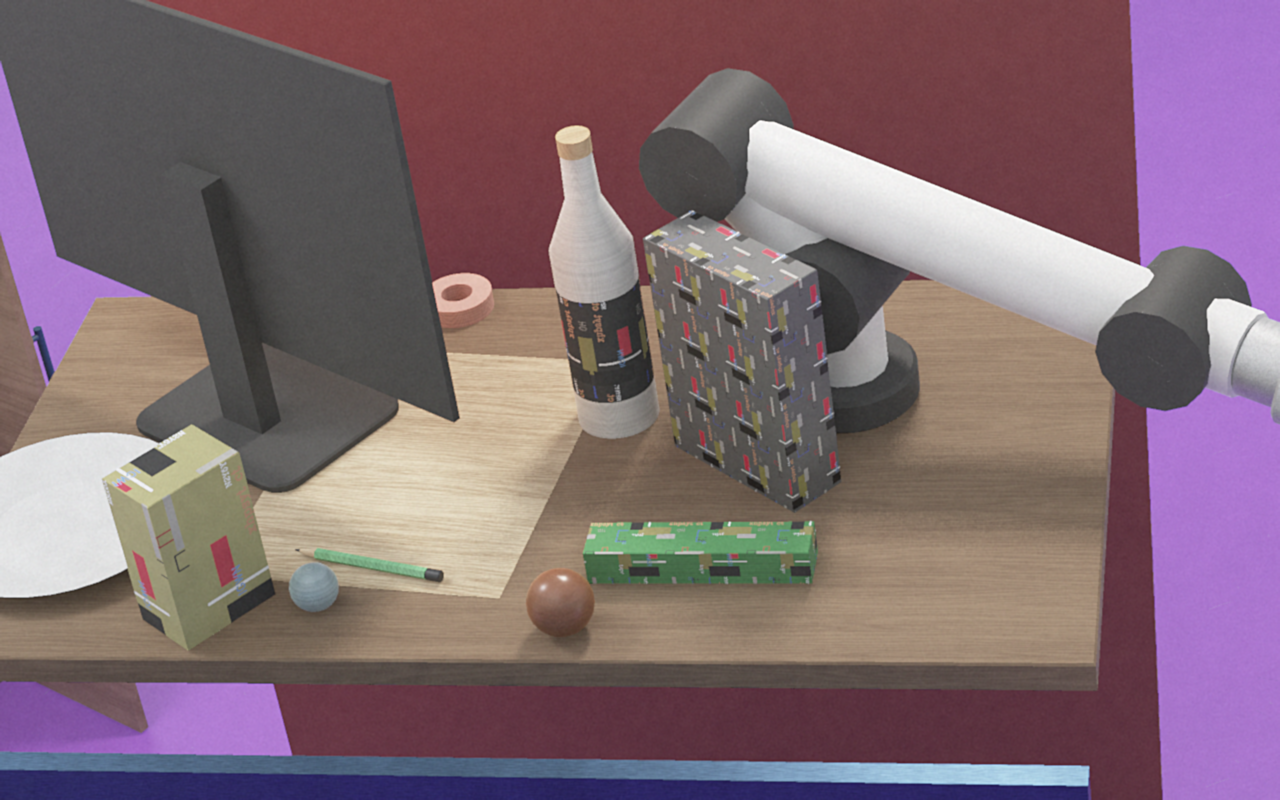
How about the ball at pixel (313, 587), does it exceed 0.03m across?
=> yes
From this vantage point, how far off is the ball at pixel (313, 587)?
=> Maybe 2.5m.
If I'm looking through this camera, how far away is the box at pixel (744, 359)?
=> The camera is 2.5m from the box at pixel (744, 359).
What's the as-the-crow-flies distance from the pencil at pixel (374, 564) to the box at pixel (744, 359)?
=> Close to 0.4m.
